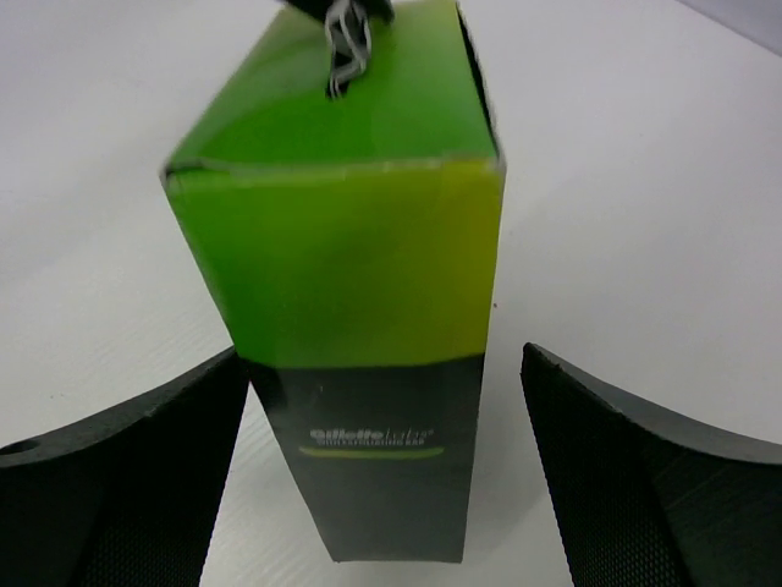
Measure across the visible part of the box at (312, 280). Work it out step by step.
True size: about 5.3 cm
Edges: (205, 280), (493, 280)
Size in the image = 493 - 205 = 288 px
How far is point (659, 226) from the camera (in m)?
0.323
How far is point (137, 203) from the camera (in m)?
0.319
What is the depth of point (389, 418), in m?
0.119
